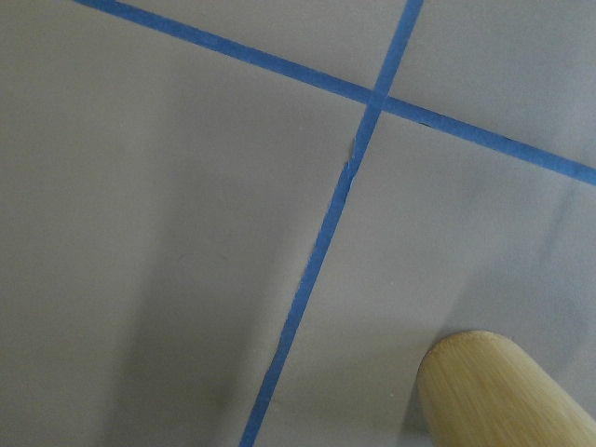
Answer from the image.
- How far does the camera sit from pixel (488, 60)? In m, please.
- 0.278 metres
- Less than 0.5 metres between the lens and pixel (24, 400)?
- yes
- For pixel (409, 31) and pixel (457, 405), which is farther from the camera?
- pixel (409, 31)
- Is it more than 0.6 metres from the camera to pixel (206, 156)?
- no
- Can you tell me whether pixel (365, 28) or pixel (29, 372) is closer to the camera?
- pixel (365, 28)
